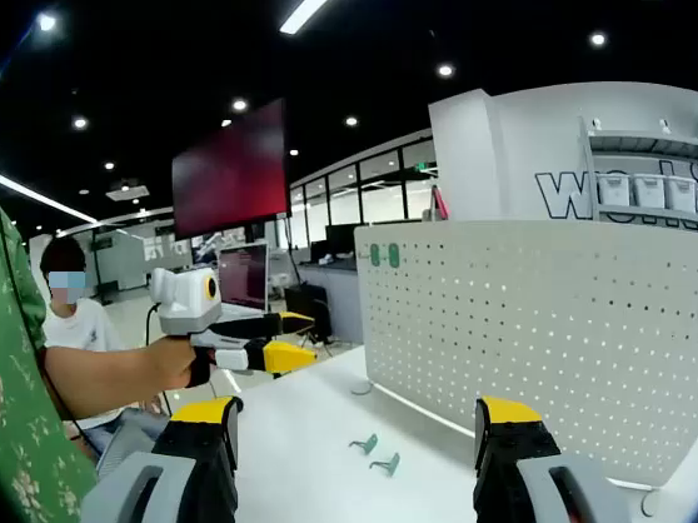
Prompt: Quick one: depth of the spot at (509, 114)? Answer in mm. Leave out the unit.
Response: 2102

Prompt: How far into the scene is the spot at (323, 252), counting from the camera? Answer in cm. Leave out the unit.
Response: 309.6

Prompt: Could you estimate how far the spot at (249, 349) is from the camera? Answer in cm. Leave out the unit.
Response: 23.5

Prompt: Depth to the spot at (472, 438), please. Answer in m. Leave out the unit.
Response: 0.353

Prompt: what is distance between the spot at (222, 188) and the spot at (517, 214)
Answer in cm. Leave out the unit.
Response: 262.2

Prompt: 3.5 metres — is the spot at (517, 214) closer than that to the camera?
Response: Yes.

